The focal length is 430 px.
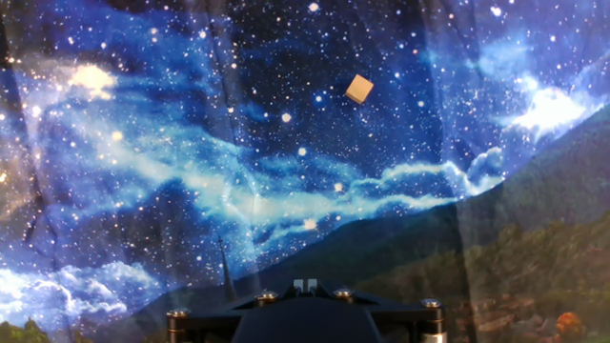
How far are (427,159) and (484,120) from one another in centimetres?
6.9

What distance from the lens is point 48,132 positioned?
0.434 metres

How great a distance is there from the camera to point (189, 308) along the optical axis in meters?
0.444

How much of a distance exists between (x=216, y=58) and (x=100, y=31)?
119 millimetres

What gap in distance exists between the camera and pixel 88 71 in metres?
0.432

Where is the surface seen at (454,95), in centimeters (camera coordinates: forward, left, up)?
(43.5, -14.7, 8.2)

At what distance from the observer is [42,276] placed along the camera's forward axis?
17.40 inches

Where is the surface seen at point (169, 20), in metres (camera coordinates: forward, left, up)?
(0.430, 0.139, 0.156)

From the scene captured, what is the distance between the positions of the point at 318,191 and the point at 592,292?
0.988ft

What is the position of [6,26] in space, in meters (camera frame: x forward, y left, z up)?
(0.428, 0.303, 0.151)

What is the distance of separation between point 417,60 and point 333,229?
0.190 metres

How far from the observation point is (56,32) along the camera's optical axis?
0.429 m

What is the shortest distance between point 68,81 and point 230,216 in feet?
0.690

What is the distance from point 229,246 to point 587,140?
38.0cm

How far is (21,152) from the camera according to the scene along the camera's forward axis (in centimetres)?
43.4

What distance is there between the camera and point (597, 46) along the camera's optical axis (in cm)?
43.4

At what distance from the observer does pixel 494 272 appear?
1.453ft

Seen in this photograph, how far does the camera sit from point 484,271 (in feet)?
1.453
